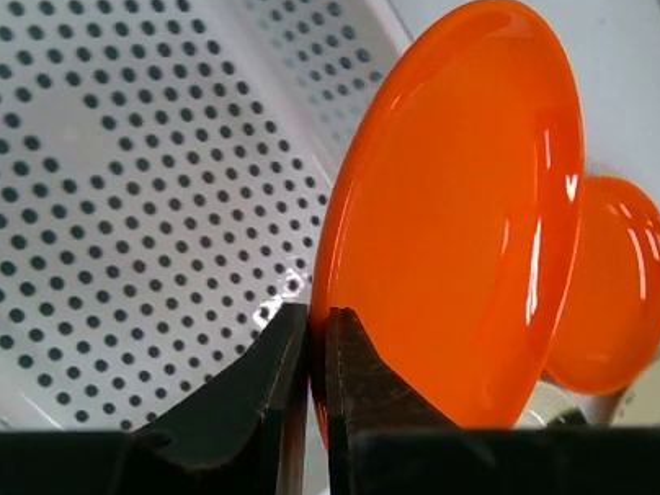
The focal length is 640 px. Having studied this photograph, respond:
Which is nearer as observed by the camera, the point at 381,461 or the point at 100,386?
the point at 381,461

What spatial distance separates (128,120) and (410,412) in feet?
0.832

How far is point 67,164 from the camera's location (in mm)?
289

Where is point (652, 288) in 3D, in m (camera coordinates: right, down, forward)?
(0.238, 0.030, 0.464)

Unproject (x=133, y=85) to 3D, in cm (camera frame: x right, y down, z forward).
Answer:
(-9.2, -7.6, 30.1)

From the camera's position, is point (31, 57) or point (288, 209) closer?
point (31, 57)

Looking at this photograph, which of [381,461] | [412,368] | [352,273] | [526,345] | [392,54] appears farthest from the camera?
[392,54]

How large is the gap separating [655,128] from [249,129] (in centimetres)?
32.4

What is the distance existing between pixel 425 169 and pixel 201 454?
0.110m

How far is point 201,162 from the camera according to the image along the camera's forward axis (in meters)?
0.317

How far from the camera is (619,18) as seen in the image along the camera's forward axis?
0.452m

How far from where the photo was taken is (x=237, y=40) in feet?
1.044

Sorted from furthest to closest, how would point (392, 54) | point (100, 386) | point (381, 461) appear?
point (100, 386) > point (392, 54) > point (381, 461)

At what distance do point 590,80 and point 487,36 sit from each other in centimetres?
31.6

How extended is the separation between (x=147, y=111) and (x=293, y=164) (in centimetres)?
7.8

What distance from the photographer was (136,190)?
0.303 m

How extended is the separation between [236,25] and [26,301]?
0.163 meters

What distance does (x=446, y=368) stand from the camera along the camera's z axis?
18.4cm

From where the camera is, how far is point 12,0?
10.88 inches

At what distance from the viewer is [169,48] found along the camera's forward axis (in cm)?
30.7

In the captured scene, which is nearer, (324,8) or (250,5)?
(324,8)

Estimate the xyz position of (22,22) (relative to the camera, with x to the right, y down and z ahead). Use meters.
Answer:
(-0.134, -0.098, 0.278)

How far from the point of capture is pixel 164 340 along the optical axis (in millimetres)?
311
